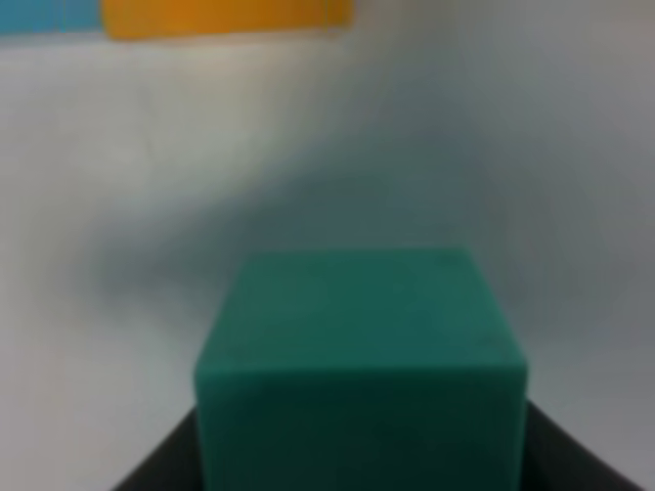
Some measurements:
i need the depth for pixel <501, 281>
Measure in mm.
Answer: Around 147 mm.
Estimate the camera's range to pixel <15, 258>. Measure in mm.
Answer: Its depth is about 143 mm.
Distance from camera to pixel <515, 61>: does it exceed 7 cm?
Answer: Yes
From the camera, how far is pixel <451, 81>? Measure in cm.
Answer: Roughly 13.6 cm from the viewpoint.
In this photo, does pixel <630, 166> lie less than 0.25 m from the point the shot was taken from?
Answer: Yes
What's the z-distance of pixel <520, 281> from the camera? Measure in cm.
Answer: 14.8 cm or so.
